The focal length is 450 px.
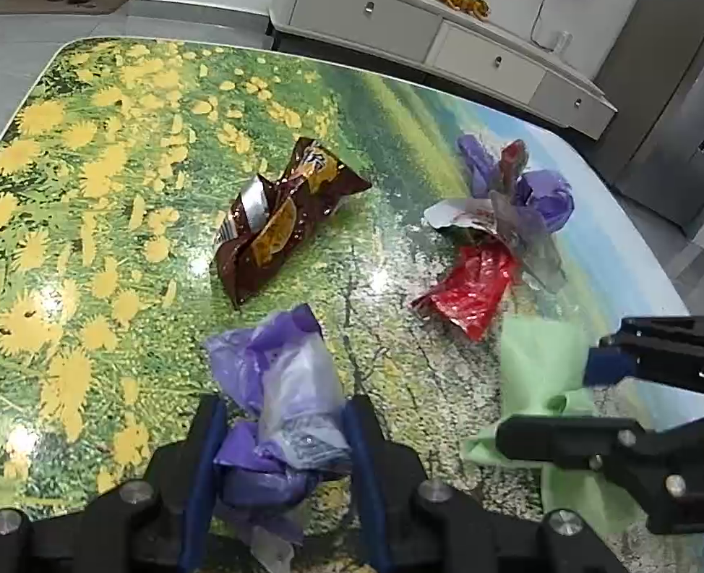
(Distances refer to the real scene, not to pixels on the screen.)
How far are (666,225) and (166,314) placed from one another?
10.015 feet

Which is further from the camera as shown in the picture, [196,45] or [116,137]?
[196,45]

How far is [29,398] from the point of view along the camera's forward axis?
0.386ft

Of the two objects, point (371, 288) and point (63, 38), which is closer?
point (371, 288)

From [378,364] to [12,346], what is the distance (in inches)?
5.75

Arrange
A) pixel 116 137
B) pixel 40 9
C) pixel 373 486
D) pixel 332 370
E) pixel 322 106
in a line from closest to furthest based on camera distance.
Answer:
pixel 373 486 → pixel 332 370 → pixel 116 137 → pixel 322 106 → pixel 40 9

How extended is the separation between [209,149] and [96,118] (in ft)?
0.252

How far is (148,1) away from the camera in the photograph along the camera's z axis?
146.2 centimetres

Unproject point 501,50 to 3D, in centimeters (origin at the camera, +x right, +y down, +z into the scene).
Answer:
(69.9, -103.2, 169.5)

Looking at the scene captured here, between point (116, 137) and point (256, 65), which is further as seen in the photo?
point (256, 65)

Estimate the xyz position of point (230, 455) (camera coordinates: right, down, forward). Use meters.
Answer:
(-0.027, 0.039, 0.094)

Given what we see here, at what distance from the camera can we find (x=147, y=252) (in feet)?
0.580

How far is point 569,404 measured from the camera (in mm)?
159

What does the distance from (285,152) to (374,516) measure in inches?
9.00

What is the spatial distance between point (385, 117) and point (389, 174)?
0.285 feet

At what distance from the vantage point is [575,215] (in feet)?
1.227

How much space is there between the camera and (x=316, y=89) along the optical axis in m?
0.340

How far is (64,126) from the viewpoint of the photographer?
0.210 m

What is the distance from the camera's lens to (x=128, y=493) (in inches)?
2.65

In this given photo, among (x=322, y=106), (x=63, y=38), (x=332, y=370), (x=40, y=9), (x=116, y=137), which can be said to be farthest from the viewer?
(x=40, y=9)

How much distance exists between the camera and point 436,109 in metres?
0.403

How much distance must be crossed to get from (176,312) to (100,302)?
0.031 meters

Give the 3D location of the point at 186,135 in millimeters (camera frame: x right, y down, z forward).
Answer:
(-96, -91, 240)
